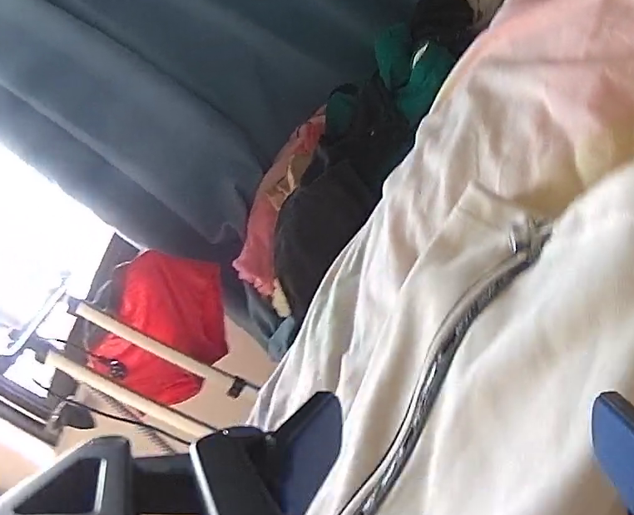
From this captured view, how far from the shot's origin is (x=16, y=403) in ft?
5.987

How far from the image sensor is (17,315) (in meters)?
1.156

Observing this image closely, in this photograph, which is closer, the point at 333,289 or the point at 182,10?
the point at 333,289

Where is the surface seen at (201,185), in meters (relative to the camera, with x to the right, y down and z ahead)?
(-0.291, -0.175, 1.526)

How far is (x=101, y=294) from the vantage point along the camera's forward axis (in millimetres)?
1314

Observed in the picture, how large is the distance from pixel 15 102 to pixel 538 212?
1.488m

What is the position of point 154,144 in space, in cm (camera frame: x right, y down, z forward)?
(-41.3, -27.5, 149.7)

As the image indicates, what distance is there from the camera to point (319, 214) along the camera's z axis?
1.069 meters

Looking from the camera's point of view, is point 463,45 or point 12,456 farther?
point 12,456

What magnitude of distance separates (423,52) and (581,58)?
27.73 inches

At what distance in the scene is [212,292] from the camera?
53.05 inches

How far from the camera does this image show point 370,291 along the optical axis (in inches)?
19.95

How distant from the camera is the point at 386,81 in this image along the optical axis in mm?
1163

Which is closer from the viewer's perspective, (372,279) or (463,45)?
(372,279)

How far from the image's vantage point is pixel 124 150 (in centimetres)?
149.0

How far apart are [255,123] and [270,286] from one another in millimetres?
425

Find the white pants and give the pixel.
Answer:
[537,341]

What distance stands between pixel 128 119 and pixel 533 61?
1.239 meters
